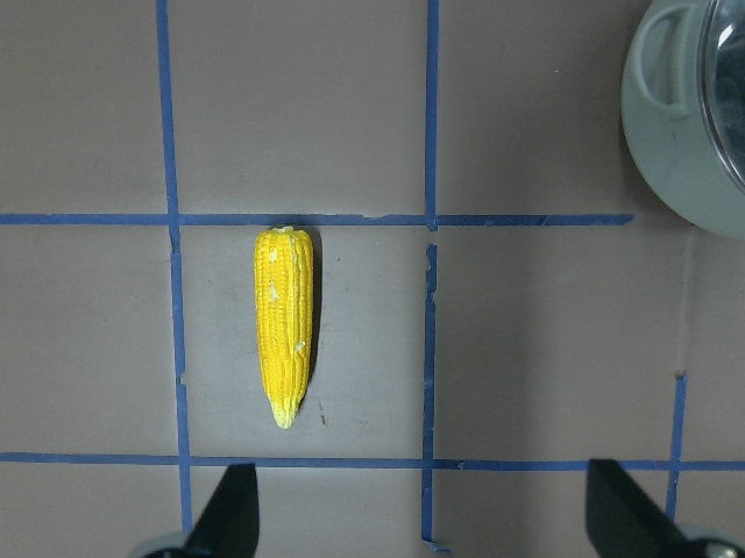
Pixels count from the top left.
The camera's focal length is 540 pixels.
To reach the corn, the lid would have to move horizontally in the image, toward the left.
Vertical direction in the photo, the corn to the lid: up.
